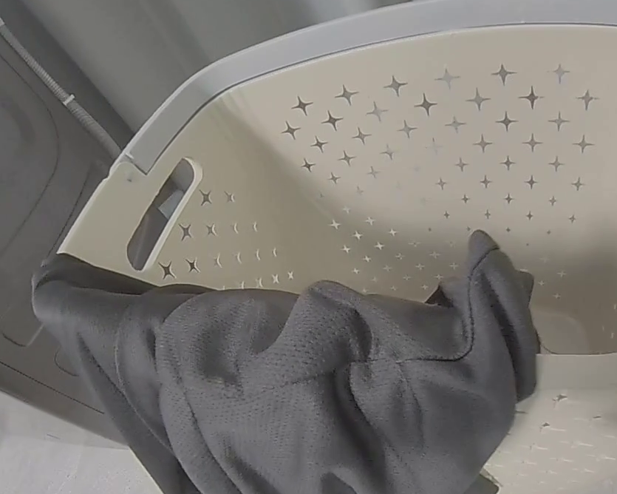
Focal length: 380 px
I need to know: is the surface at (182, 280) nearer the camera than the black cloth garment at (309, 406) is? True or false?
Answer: false
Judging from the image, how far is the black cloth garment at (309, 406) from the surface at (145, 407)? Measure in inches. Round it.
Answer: 4 in
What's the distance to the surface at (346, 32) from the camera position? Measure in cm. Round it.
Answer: 29 cm
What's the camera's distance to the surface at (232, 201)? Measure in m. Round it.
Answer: 0.36 m
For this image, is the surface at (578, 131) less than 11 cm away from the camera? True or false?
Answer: false
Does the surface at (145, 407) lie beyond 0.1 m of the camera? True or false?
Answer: true
